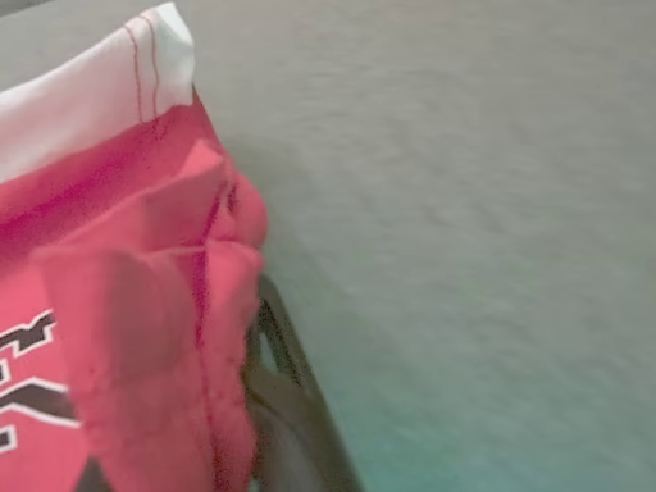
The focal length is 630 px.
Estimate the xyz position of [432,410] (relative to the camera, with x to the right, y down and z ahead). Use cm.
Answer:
(2.0, 3.2, 12.9)

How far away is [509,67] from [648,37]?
0.043 metres

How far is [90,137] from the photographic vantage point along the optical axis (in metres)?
0.143

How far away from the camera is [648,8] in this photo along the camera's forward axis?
0.214 meters

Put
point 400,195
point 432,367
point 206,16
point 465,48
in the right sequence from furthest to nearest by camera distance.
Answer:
point 206,16
point 465,48
point 400,195
point 432,367

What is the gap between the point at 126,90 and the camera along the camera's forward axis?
5.62 inches

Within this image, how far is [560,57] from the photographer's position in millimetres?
198

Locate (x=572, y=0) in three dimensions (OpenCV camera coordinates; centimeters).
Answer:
(7.7, -7.9, 21.8)

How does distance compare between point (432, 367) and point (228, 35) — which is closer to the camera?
point (432, 367)

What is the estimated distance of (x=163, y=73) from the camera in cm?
14.5

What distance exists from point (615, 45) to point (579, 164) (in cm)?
5.4

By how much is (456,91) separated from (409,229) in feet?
0.178

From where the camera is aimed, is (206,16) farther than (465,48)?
Yes

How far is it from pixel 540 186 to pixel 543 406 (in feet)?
0.189

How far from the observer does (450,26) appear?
8.34 inches

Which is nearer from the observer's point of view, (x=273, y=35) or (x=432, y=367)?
(x=432, y=367)

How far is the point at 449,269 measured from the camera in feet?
0.496

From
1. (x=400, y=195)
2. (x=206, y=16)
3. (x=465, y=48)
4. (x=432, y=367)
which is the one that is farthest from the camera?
(x=206, y=16)

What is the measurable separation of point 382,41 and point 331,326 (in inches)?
4.27

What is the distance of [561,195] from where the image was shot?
165 mm

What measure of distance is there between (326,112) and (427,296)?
68mm

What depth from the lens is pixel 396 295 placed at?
0.147 meters

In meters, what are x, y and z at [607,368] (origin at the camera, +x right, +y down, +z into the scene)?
(0.055, 0.025, 0.138)
